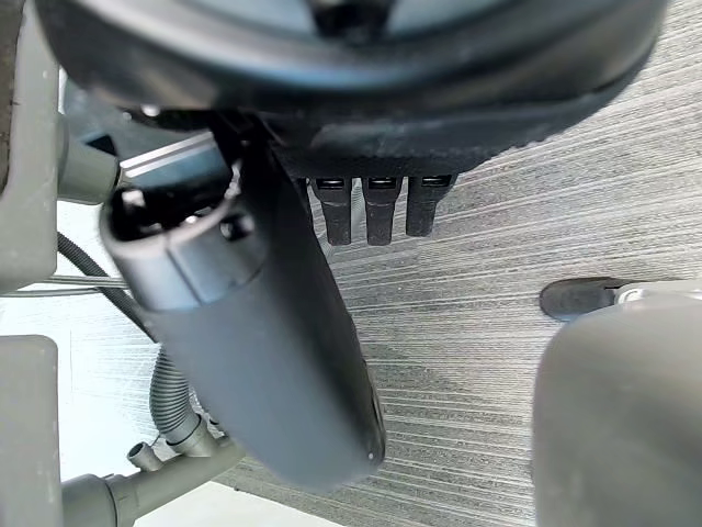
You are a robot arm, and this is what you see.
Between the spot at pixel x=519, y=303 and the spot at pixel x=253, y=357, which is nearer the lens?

spot at pixel x=253, y=357

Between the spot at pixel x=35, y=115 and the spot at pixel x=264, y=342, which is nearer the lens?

spot at pixel x=264, y=342

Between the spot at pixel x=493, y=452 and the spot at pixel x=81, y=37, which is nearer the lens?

spot at pixel x=81, y=37

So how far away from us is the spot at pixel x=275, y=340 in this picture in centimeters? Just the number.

6.1

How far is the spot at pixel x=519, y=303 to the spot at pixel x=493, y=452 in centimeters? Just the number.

27.8

